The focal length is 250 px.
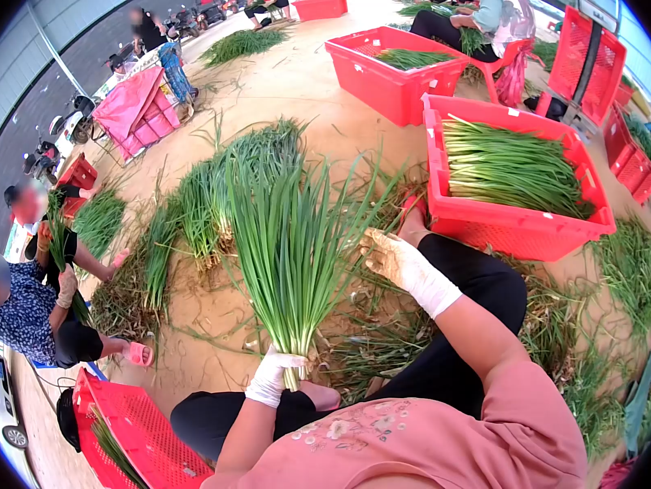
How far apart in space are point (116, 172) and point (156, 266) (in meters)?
1.280

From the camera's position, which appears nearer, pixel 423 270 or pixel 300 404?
pixel 423 270

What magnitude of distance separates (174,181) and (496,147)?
1437 mm

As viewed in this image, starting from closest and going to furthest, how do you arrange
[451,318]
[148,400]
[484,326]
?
[484,326], [451,318], [148,400]

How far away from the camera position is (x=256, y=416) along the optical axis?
0.340m

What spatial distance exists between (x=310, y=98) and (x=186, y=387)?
1482 millimetres

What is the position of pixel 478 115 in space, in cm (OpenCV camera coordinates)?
(49.6, -41.3, 61.7)

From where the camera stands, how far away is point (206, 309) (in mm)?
824

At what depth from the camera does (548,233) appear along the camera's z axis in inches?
18.85

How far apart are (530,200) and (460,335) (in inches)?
18.23

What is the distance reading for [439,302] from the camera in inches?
14.27

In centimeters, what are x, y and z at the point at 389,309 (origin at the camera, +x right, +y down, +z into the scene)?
(18.8, 19.1, 70.5)

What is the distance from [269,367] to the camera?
1.288ft

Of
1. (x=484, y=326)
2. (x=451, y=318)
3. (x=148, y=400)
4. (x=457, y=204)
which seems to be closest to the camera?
(x=484, y=326)

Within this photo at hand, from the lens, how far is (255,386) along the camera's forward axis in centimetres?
38.6

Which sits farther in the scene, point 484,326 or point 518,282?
point 518,282

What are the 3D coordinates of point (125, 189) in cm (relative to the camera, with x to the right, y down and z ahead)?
(-139.0, -37.6, 129.4)

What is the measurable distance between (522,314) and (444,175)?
0.350 metres

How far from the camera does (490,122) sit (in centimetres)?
62.0

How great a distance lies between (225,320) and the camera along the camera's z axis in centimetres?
78.6

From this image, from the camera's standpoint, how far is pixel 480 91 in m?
1.056

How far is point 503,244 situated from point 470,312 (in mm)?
430

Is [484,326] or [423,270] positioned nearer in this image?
[484,326]
